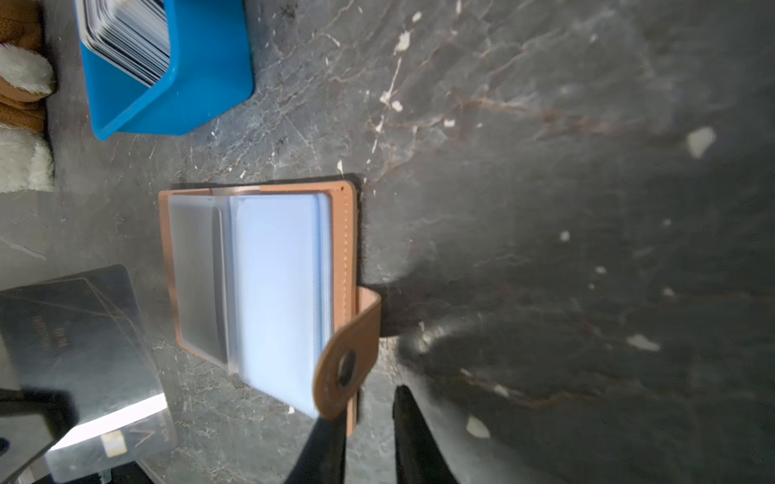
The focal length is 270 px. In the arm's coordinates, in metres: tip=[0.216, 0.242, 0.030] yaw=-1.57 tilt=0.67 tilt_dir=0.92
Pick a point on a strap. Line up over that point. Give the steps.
Strap: at (348, 364)
Spot straight below the gripper: (393, 371)
Error right in the image ≈ -0.001 m
Error up in the image ≈ 0.016 m
Image right, in the arm's axes = (cos(yaw), sin(yaw)) = (cos(-1.57), sin(-1.57)) = (0.001, -1.000)
Image up, in the arm's axes = (-sin(yaw), cos(yaw)) = (1.000, 0.001)
Move = error right × image right + error up × image up = -0.001 × (0.001, -1.000) + 0.016 × (1.000, 0.001) = (0.016, 0.001) m
New position = tip + move = (0.216, 0.242) + (0.016, 0.001) = (0.232, 0.243) m
Distance to move = √(0.016² + 0.001²) = 0.016 m
Lined up before moving (within 0.02 m)? 0.016 < 0.02, so yes
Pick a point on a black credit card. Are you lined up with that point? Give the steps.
Black credit card: at (80, 331)
Spot straight below the gripper: (393, 371)
Error right in the image ≈ -0.125 m
Error up in the image ≈ 0.011 m
Image right, in the arm's axes = (cos(yaw), sin(yaw)) = (cos(-1.57), sin(-1.57)) = (0.001, -1.000)
Image up, in the arm's axes = (-sin(yaw), cos(yaw)) = (1.000, 0.001)
Move = error right × image right + error up × image up = -0.125 × (0.001, -1.000) + 0.011 × (1.000, 0.001) = (0.011, 0.125) m
New position = tip + move = (0.216, 0.242) + (0.011, 0.125) = (0.227, 0.367) m
Distance to move = √(0.011² + 0.125²) = 0.125 m
Lined up (within 0.02 m)? 0.125 ≥ 0.02, so no
